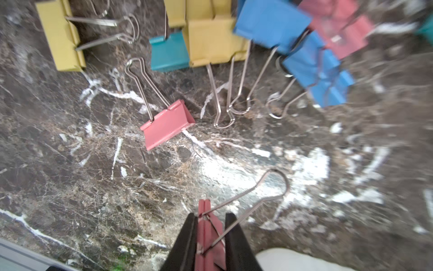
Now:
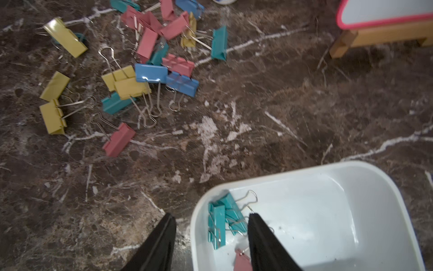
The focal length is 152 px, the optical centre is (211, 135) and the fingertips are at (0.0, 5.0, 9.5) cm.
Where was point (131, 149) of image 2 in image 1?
[181, 144]
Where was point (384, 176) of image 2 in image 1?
out of view
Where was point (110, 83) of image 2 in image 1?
[175, 13]
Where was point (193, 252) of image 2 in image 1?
out of view
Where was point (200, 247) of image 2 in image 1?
out of view
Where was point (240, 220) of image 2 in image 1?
out of view
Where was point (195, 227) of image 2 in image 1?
out of view
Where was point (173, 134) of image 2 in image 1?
[252, 153]
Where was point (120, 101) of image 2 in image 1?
[186, 63]
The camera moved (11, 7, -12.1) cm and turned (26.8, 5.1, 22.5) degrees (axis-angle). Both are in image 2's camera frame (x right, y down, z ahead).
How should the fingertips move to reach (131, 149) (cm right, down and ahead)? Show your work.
Match in image 1: (181, 144)
Lens distortion: small
With the camera's turn undone = (181, 144) rotated by (-26.8, -5.1, -22.5) degrees = (183, 240)
Parallax in y = 240 - 149 = 91 px
Pixels from centre = 240 - 135 = 105 px
Depth = (focal length · move down - pixels from centre · move ahead) / parallax = (152 · 7 - 105 · (-12.1)) / 91 = (1064 - (-1270.5)) / 91 = 2334.5 / 91 = 25.7 cm
Right of the camera = (x - centre x) · depth / focal length = (131 - 211) · 25.7 / 152 = -13.5 cm
Down from the camera = (y - centre y) · depth / focal length = (149 - 135) · 25.7 / 152 = 2.4 cm
Offset = (right, down, depth) - fingertips = (-13.5, 2.4, 25.7) - (0.0, 5.0, 9.5) = (-13.5, -2.6, 16.2) cm
Between the fingers? no
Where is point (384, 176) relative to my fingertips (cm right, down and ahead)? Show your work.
Match in image 1: out of view, so can't triangulate
Depth by eye ≈ 17.4 cm
Right of the camera ≈ 20.0 cm
Down from the camera ≈ 4.4 cm
Offset = (right, down, depth) - fingertips = (20.0, 4.4, 17.4) - (0.0, 5.0, 9.5) = (20.0, -0.6, 7.9) cm
Between the fingers? no
